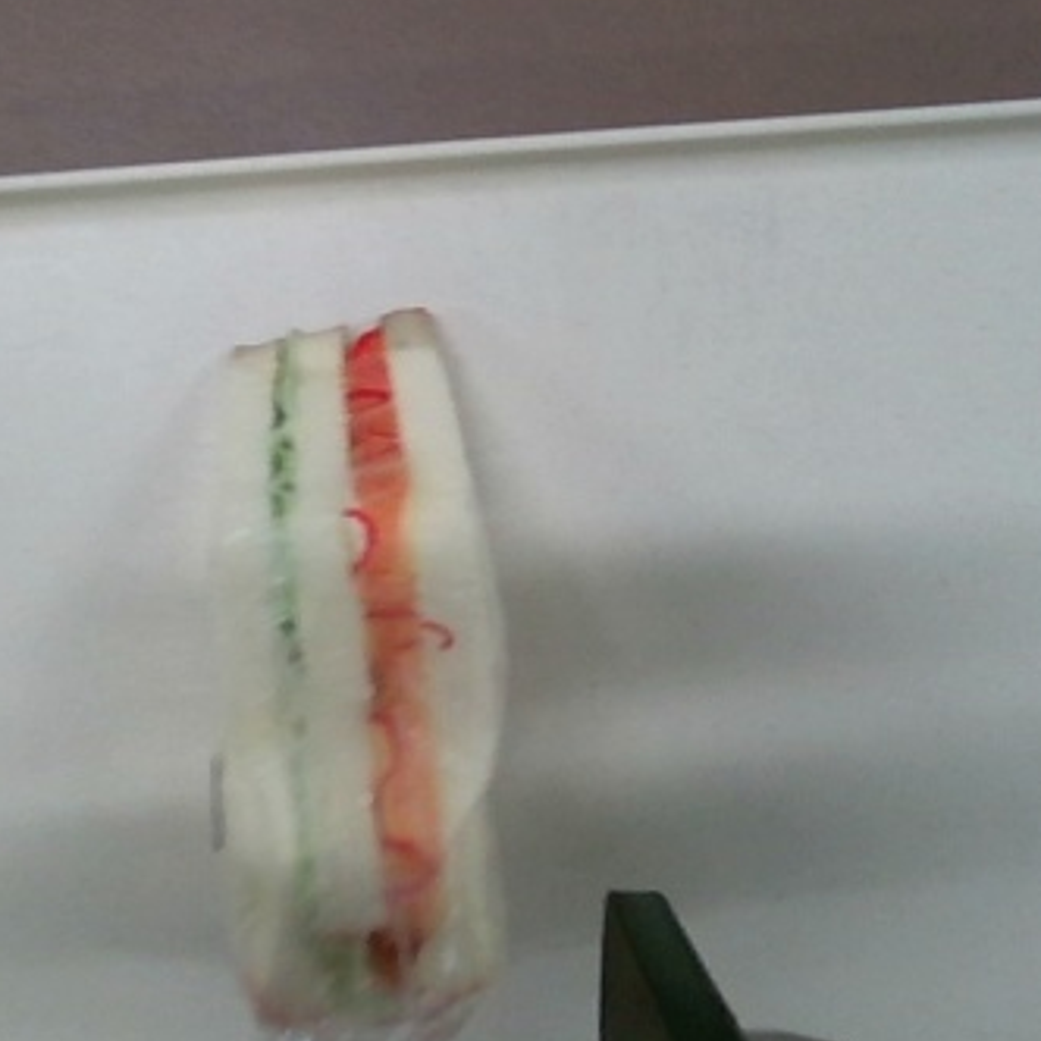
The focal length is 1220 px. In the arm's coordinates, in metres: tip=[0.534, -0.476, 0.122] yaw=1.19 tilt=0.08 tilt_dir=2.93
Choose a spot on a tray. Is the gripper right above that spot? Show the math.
Tray: at (904, 446)
Spot straight below the gripper: (273, 812)
Offset right in the image ≈ 0.141 m
Offset up in the image ≈ 0.057 m
Image right, in the arm's axes = (cos(yaw), sin(yaw)) = (cos(1.19), sin(1.19)) = (0.372, 0.928)
Image up, in the arm's axes = (-sin(yaw), cos(yaw)) = (-0.928, 0.372)
Move = offset right × image right + offset up × image up = 0.141 × (0.372, 0.928) + 0.057 × (-0.928, 0.372) = (0.000, 0.152) m
Target = tip + move = (0.534, -0.476) + (0.000, 0.152) = (0.534, -0.324) m
Distance to move = √(0.000² + 0.152²) = 0.152 m
Lined up (within 0.02 m)? 0.152 ≥ 0.02, so no
